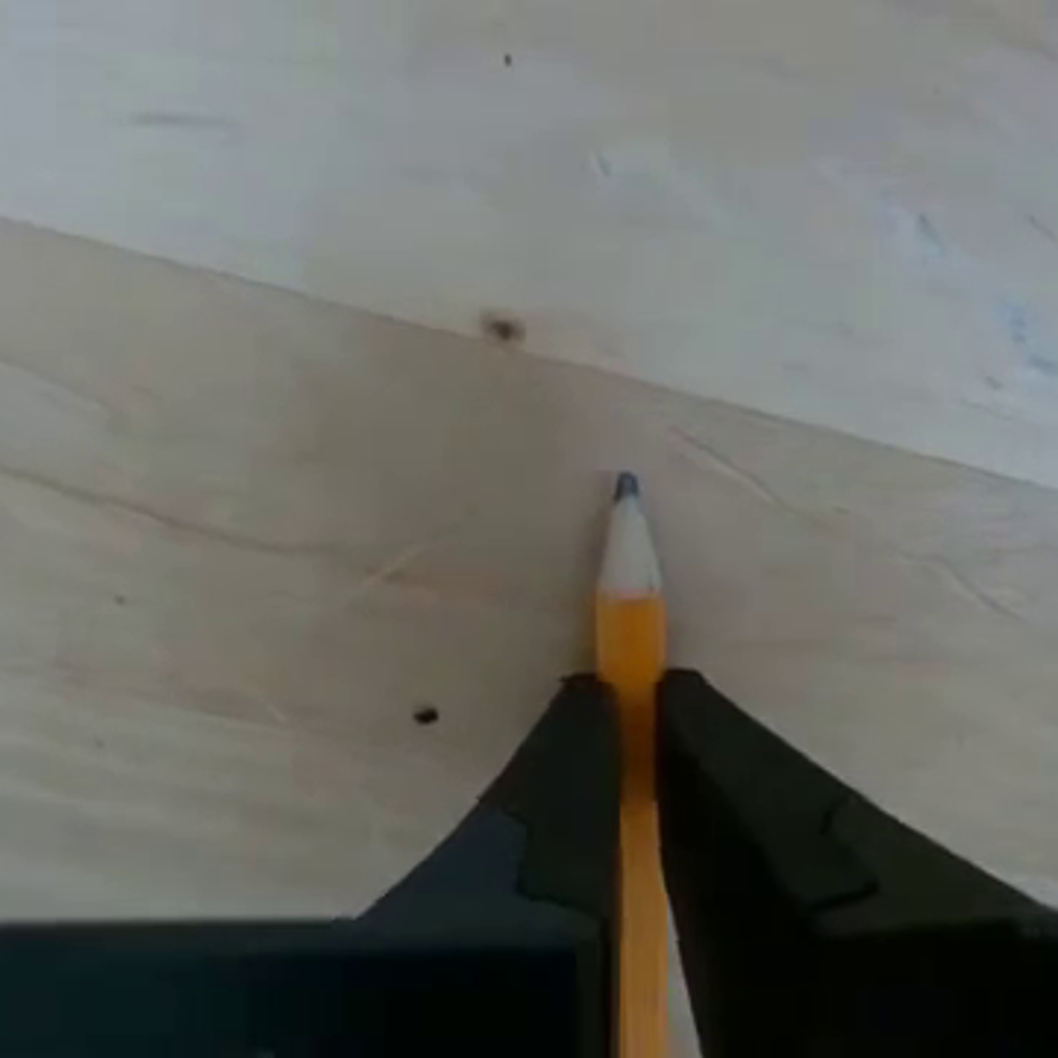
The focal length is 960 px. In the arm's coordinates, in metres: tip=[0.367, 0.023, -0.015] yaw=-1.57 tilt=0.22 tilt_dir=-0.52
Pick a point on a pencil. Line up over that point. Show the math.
Pencil: at (627, 574)
Where the gripper would land: (621, 704)
Offset right in the image ≈ -0.001 m
Offset up in the image ≈ 0.017 m
Image right, in the arm's axes = (cos(yaw), sin(yaw)) = (cos(-1.57), sin(-1.57)) = (0.001, -1.000)
Image up, in the arm's axes = (-sin(yaw), cos(yaw)) = (1.000, 0.001)
Move = offset right × image right + offset up × image up = -0.001 × (0.001, -1.000) + 0.017 × (1.000, 0.001) = (0.017, 0.001) m
New position = tip + move = (0.367, 0.023) + (0.017, 0.001) = (0.384, 0.024) m
Length of the move = √(0.017² + 0.001²) = 0.017 m
Lined up before the move (within 0.02 m)? 0.017 < 0.02, so yes
